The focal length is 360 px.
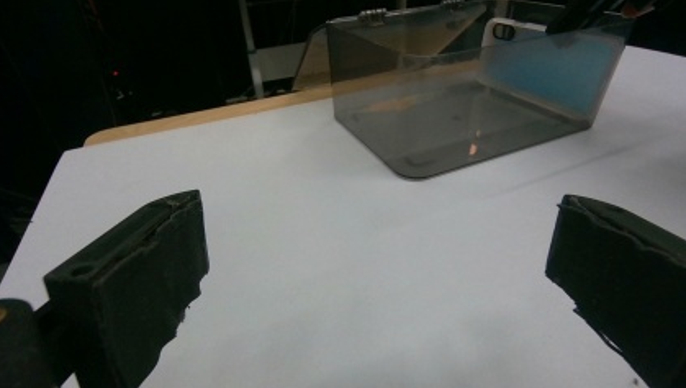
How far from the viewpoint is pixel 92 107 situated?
3.913ft

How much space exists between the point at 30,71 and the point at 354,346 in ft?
4.47

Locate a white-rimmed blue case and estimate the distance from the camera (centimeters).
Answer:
[546, 66], 27.7 centimeters

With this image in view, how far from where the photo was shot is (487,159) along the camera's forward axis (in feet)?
1.01

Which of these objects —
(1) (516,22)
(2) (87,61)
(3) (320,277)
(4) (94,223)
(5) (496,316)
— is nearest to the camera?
(5) (496,316)

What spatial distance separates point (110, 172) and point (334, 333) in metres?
0.27

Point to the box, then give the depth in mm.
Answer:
[455, 103], 259 mm

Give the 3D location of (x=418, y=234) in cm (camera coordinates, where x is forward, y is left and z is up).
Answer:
(23.7, -5.0, -2.7)

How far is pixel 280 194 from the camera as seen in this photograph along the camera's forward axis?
285 mm

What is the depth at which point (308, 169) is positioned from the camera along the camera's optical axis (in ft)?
1.03

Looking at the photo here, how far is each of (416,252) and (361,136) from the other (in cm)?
15.4

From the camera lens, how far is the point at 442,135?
0.889ft

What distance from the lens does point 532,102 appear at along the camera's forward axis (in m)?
0.29

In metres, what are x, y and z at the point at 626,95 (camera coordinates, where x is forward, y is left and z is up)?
(0.412, -0.332, 0.115)

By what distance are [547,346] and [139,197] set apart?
0.30 meters

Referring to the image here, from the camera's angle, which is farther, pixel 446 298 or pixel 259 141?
pixel 259 141

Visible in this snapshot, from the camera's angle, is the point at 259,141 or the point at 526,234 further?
the point at 259,141

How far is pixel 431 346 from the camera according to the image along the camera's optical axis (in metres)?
0.17

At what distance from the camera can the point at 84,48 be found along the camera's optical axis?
113.0 cm
